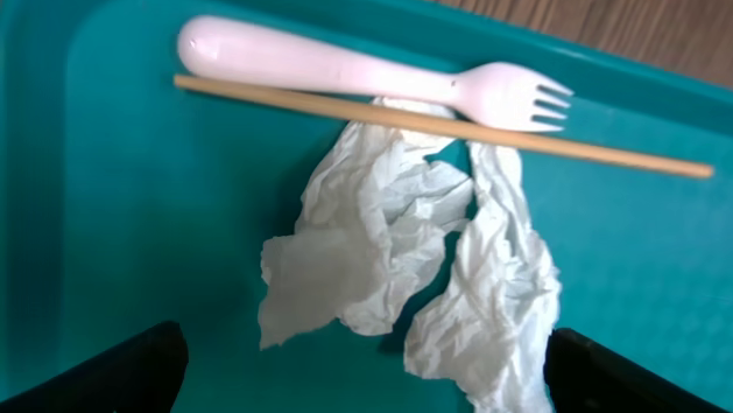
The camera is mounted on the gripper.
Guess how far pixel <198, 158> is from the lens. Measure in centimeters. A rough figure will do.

Maybe 15 centimeters.

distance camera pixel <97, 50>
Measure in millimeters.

132 millimeters from the camera.

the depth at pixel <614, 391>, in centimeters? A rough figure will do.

Its depth is about 7 centimeters.

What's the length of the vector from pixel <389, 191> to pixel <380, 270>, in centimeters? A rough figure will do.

Around 3 centimeters, point to point.

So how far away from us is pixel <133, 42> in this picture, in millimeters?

Maybe 134 millimeters.

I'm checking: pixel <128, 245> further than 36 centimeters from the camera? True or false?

false

